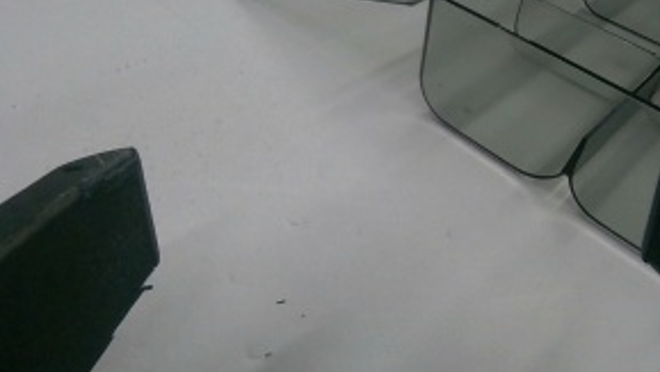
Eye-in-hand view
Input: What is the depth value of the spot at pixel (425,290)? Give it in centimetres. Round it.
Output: 13
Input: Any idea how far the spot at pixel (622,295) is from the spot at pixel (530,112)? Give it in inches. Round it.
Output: 2
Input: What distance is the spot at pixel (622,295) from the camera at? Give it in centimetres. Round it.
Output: 13
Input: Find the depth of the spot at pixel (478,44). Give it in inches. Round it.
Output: 6
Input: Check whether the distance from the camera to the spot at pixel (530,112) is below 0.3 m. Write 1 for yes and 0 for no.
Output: 1
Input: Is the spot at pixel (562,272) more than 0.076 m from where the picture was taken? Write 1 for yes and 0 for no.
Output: 1
